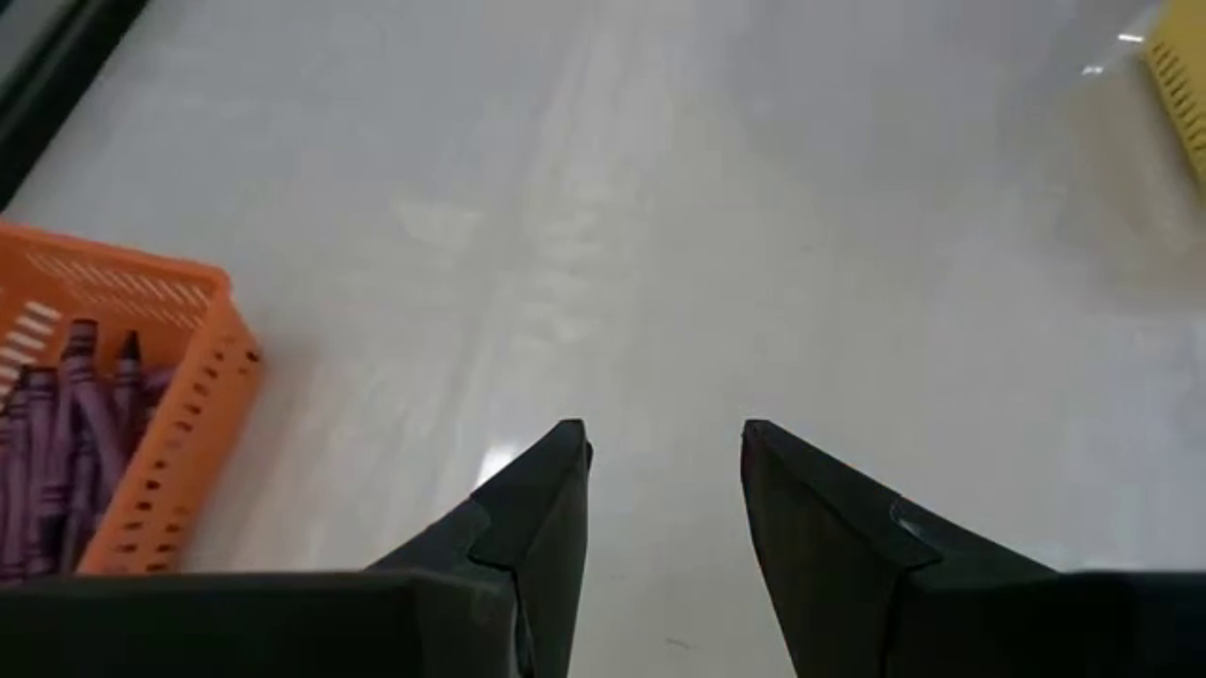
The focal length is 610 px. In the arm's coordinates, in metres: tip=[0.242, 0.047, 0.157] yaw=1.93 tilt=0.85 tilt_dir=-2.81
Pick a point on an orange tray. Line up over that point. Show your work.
Orange tray: pixel (68, 275)
Spot straight below the gripper: (625, 564)
Error right in the picture: about -0.216 m
Error up in the picture: about 0.099 m
Picture right, in the arm's axes = (cos(yaw), sin(yaw)) = (cos(1.93), sin(1.93)) = (-0.352, 0.936)
Picture up, in the arm's axes = (-sin(yaw), cos(yaw)) = (-0.936, -0.352)
Move = error right * picture right + error up * picture up = -0.216 * (-0.352, 0.936) + 0.099 * (-0.936, -0.352) = (-0.017, -0.237) m
New position = tip + move = (0.242, 0.047) + (-0.017, -0.237) = (0.225, -0.190) m
Distance to move = sqrt((-0.017)^2 + (-0.237)^2) = 0.238 m
Lined up to begin with (within 0.02 m)? 0.238 >= 0.02, so no
